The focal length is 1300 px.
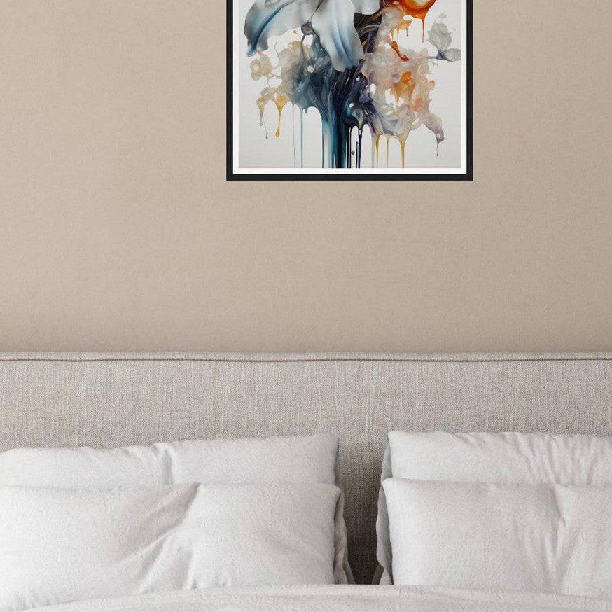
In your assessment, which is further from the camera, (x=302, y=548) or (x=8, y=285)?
(x=8, y=285)

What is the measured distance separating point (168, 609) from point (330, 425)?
908mm

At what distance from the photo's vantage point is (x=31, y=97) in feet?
11.7

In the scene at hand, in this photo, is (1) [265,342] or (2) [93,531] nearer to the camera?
(2) [93,531]

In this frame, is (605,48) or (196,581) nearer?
(196,581)

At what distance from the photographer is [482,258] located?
3528mm

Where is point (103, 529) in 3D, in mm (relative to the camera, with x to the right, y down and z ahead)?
(-462, 511, 2975)

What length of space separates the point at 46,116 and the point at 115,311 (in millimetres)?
554

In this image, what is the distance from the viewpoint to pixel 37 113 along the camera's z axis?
11.7 feet

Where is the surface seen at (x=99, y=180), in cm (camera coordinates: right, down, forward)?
(-55, -34, 355)

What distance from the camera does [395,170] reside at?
354 centimetres

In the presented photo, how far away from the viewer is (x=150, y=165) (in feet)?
11.7

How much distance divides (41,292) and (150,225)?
346mm

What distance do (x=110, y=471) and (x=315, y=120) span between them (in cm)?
110

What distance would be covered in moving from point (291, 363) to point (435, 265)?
48cm

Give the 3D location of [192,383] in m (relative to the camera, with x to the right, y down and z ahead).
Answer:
(-0.30, 0.20, 3.41)

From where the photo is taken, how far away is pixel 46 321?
3.56m

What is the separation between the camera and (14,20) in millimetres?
3565

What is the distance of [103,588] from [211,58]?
1467 millimetres

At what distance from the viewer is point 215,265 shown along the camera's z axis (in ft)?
11.6

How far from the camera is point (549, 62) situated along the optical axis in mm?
3529
